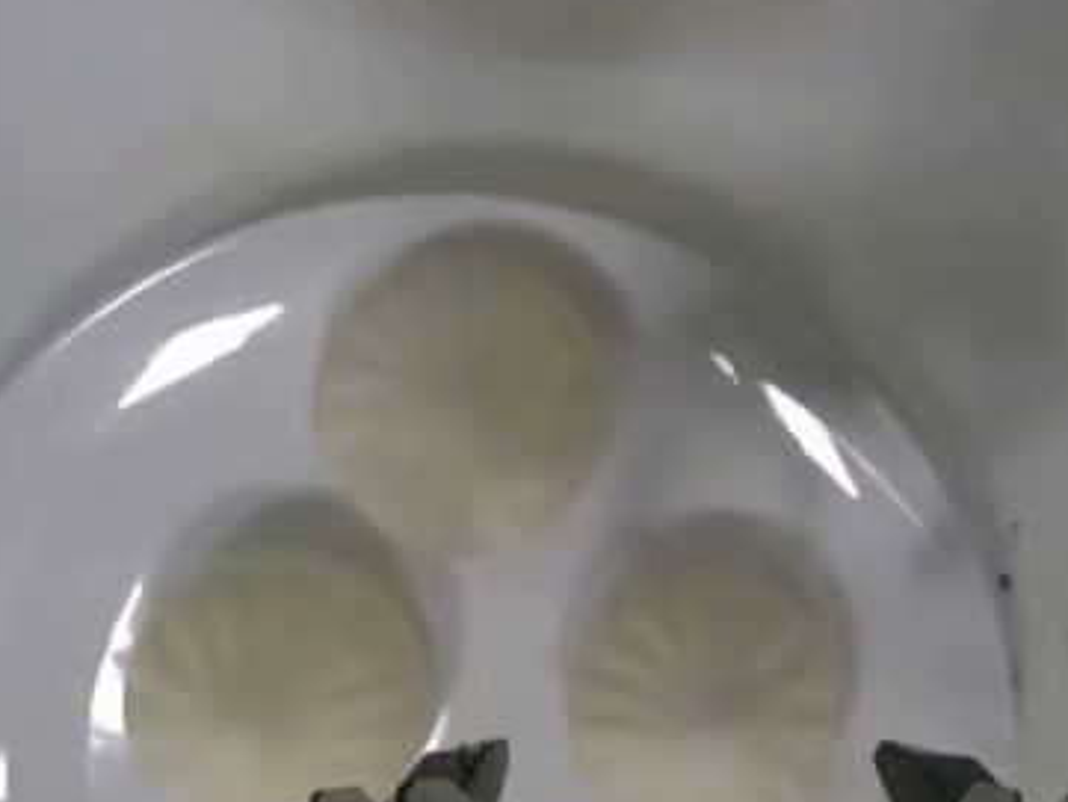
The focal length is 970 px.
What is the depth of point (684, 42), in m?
0.281
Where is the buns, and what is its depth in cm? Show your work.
Pixel: (468, 383)
Edges: (374, 519), (570, 248)
Apparent size = sqrt((570 - 374)^2 + (519 - 248)^2) = 334 px
True size: about 9.2 cm
Distance = focal length * true size / apparent size = 970 * 9.2 / 334 = 26.7 cm
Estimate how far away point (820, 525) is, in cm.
27.7
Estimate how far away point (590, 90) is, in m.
0.279
